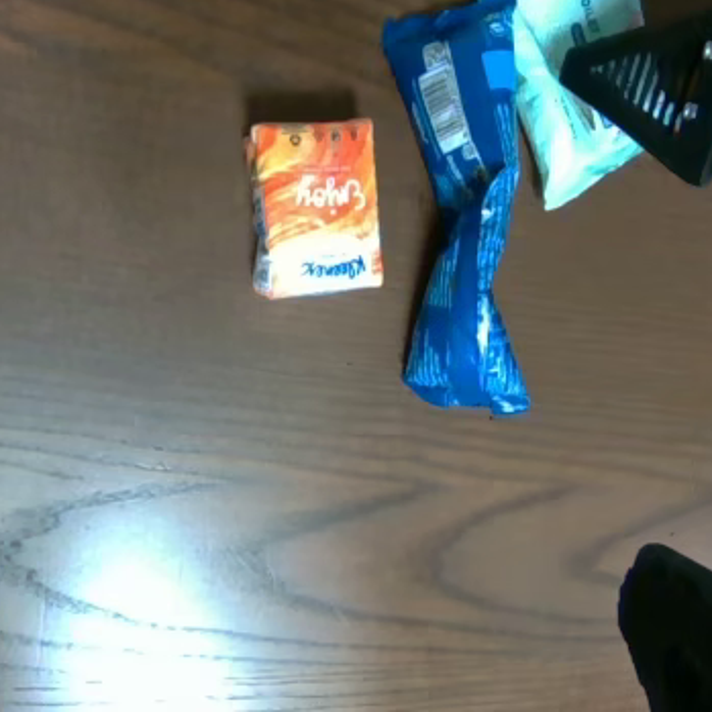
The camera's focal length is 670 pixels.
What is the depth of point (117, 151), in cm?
28.6
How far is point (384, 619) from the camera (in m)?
0.34
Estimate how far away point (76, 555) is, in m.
0.30
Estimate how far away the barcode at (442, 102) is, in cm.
28.6
